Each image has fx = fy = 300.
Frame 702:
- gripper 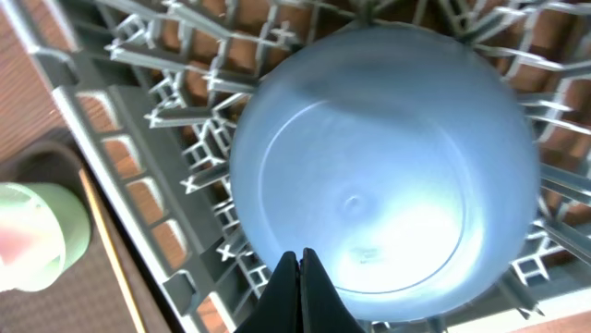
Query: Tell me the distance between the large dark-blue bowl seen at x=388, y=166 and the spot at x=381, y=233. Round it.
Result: about 4 centimetres
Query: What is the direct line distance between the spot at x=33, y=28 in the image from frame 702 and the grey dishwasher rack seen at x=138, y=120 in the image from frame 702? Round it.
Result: about 9 centimetres
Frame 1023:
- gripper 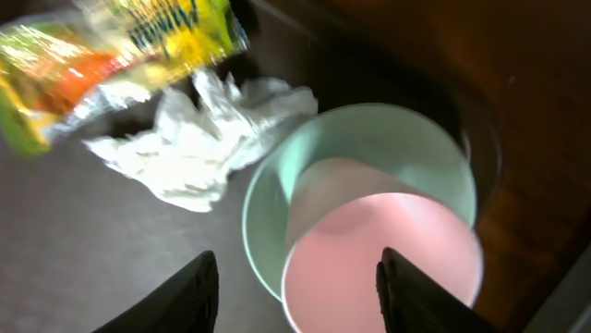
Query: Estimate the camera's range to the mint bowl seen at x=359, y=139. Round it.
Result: about 16 centimetres
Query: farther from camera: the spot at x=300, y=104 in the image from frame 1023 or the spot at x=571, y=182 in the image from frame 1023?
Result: the spot at x=571, y=182 in the image from frame 1023
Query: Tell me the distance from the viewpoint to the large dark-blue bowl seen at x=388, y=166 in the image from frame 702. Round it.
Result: about 16 centimetres
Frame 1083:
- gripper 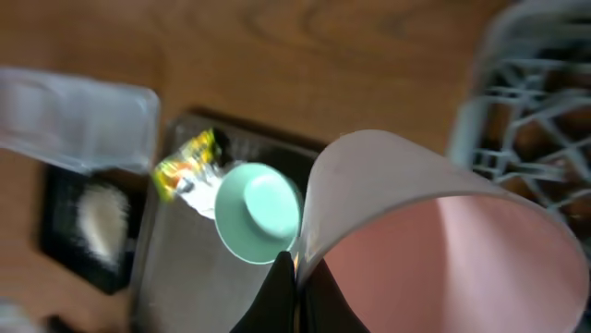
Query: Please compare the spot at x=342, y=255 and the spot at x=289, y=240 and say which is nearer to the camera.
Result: the spot at x=342, y=255
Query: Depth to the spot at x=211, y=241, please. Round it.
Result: about 45 centimetres
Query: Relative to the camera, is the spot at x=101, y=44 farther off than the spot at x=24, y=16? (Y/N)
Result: N
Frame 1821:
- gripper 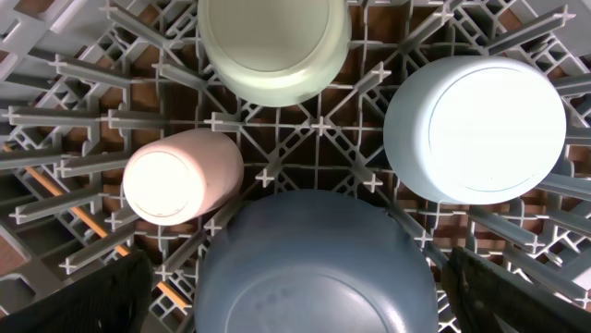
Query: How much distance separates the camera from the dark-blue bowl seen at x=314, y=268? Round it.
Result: about 20 centimetres
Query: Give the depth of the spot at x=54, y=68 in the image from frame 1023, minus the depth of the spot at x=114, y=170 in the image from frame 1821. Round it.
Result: -16 centimetres
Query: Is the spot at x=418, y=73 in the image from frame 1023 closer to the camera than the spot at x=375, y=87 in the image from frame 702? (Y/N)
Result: N
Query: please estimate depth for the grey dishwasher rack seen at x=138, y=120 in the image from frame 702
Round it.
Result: about 26 centimetres
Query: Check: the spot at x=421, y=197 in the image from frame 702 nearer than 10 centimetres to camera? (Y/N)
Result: N
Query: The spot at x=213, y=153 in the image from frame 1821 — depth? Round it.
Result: about 23 centimetres
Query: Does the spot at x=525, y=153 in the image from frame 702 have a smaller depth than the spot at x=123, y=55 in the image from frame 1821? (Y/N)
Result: Y
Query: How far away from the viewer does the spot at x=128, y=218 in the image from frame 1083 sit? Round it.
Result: about 52 centimetres
